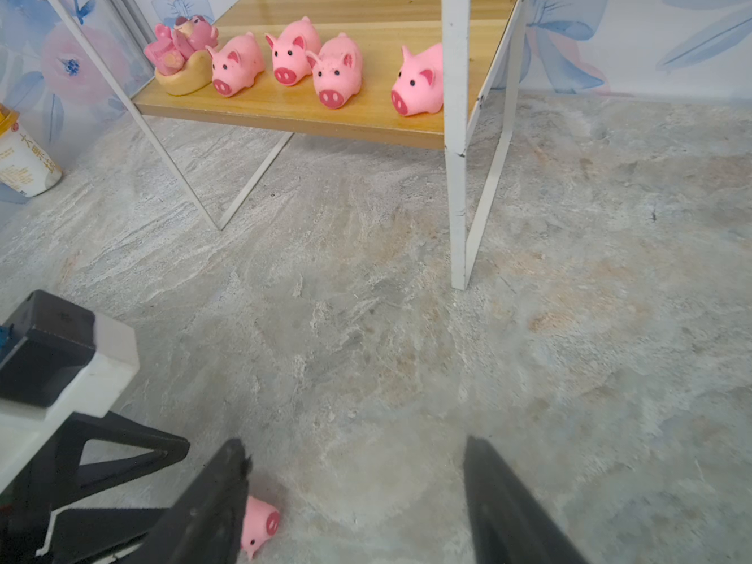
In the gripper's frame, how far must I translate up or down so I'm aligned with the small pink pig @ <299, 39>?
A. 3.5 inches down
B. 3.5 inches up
B
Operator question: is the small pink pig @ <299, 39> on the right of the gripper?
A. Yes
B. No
B
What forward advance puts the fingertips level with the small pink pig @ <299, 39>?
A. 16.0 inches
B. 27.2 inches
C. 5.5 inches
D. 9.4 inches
D
